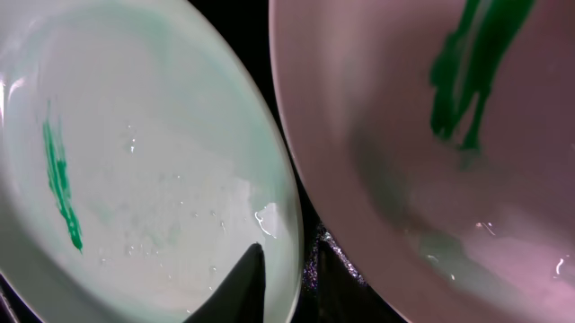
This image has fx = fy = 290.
Give the two-axis move, ignoring depth, that centers the gripper on the plate at <148, 184>. [metres] Return JSON. Positive means right and down.
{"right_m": -0.057, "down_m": -0.011}
How far is the plate at <148, 184> in front of your fingers, counting only the gripper's forward direction, in metres? Return JSON.
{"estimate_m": 0.034}
